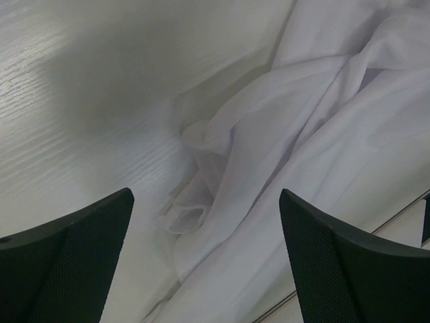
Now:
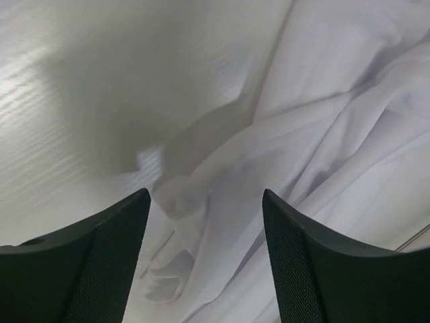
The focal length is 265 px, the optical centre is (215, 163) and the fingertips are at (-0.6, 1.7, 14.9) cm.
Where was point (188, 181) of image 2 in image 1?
[211, 123]
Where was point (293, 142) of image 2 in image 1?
[301, 88]
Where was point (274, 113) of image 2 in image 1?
[286, 65]
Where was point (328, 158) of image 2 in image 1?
[327, 106]
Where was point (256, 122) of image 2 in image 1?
[271, 71]
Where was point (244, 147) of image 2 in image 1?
[261, 92]
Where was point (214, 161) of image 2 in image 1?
[234, 104]
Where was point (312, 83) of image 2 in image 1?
[319, 41]
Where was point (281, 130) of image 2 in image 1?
[292, 78]
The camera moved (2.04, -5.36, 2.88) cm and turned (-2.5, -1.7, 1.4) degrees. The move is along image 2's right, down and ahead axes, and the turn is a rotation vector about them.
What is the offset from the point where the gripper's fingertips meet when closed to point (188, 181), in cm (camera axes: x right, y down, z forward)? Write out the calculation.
In image 1: (211, 123)
Lens distortion: small
With the camera's turn undone = (211, 123) rotated by (2.5, 1.7, -1.4) degrees = (218, 111)
Disparity in y = 111 − 181 = -70 px
Pixels from centre = 111 − 163 = -52 px
Depth = (focal length × move down − pixels from centre × move ahead) / disparity = (265 × (-5.36) − (-52) × 2.88) / (-70) = (-1420.4 − (-149.76)) / (-70) = -1270.64 / (-70) = 18.2 cm
Right of the camera = (x − centre x) × depth / focal length = (188 − 215) × 18.2 / 265 = -1.9 cm
Down from the camera = (y − centre y) × depth / focal length = (181 − 163) × 18.2 / 265 = 1.2 cm
Offset = (right, down, depth) − fingertips = (-1.9, 1.2, 18.2) − (-0.6, 1.7, 14.9) = (-1.3, -0.5, 3.3) cm
Would the fingertips close on that exact spot? no
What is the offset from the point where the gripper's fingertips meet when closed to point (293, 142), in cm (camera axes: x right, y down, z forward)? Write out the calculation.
In image 1: (301, 88)
Lens distortion: small
With the camera's turn undone = (301, 88) rotated by (2.5, 1.7, -1.4) degrees = (309, 72)
Disparity in y = 72 − 142 = -70 px
Pixels from centre = 72 − 163 = -91 px
Depth = (focal length × move down − pixels from centre × move ahead) / disparity = (265 × (-5.36) − (-91) × 2.88) / (-70) = (-1420.4 − (-262.08)) / (-70) = -1158.32 / (-70) = 16.5 cm
Right of the camera = (x − centre x) × depth / focal length = (293 − 215) × 16.5 / 265 = 4.9 cm
Down from the camera = (y − centre y) × depth / focal length = (142 − 163) × 16.5 / 265 = -1.3 cm
Offset = (right, down, depth) − fingertips = (4.9, -1.3, 16.5) − (-0.6, 1.7, 14.9) = (5.5, -3.0, 1.6) cm
Would the fingertips close on that exact spot? no
